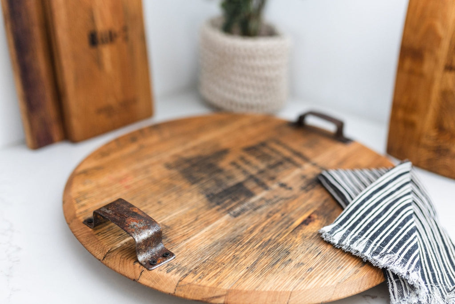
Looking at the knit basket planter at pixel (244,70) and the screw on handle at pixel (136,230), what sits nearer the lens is the screw on handle.
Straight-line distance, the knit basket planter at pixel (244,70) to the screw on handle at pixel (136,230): 522 millimetres.
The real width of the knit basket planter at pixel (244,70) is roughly 187 millimetres.
